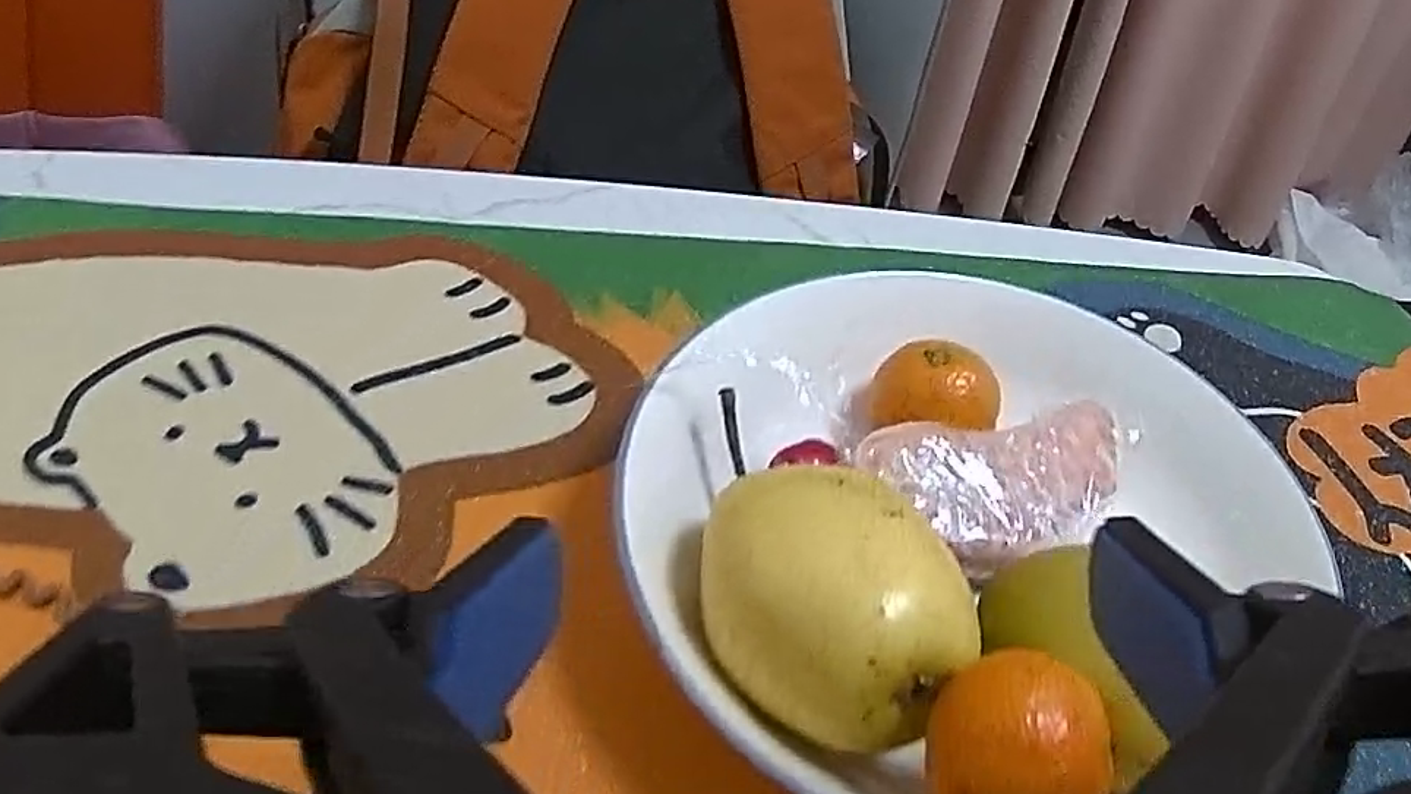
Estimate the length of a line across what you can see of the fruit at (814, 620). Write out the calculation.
Physical size ≈ 5.6 cm
Endpoints: (754, 703), (904, 498)
Size in the image = √((904 - 754)² + (703 - 498)²) = 254 px
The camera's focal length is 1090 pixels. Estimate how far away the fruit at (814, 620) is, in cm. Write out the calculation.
Distance = focal length × physical size / size in the image = 1090 × 5.6 / 254 = 24.0 cm
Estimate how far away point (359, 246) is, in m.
0.371
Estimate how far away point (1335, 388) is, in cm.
42.6
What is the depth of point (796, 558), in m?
0.227
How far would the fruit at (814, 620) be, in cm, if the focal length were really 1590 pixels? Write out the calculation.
Distance = focal length × physical size / size in the image = 1590 × 5.6 / 254 = 35.1 cm
